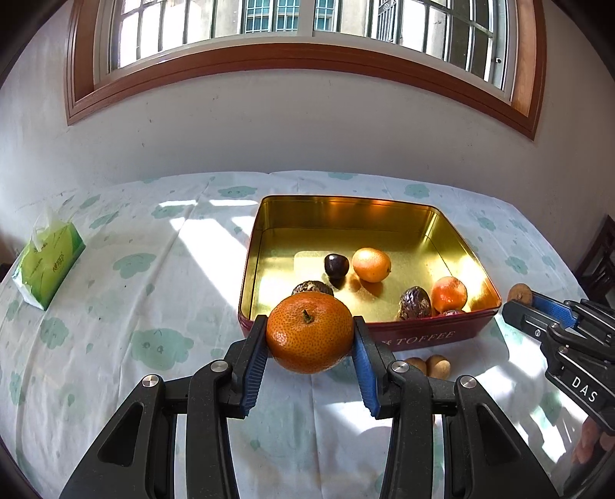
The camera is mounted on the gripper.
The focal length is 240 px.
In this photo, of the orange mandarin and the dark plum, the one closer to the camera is the orange mandarin.
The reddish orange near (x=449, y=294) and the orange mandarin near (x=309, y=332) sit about 17 centimetres from each other.
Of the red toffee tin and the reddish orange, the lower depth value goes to the red toffee tin.
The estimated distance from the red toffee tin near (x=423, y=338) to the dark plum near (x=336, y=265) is 11 centimetres.
